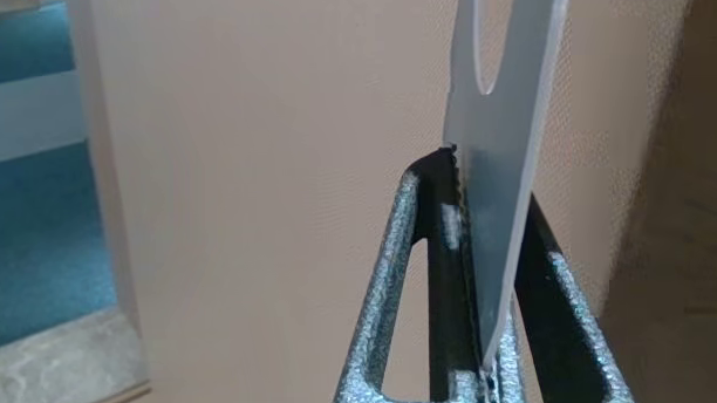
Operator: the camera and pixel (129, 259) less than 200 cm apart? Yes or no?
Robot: yes
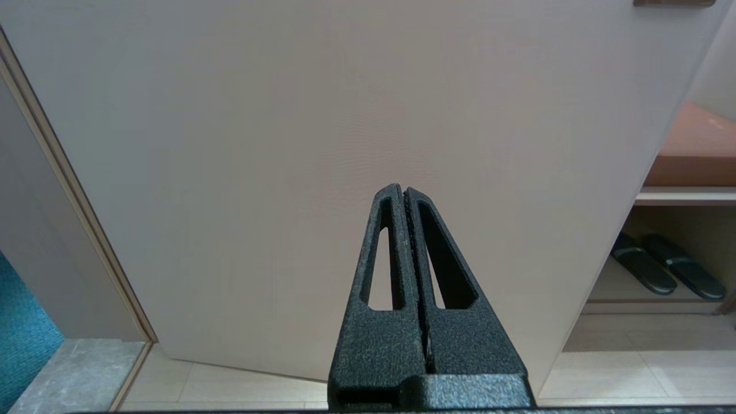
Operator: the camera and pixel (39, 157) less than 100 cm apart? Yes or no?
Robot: yes
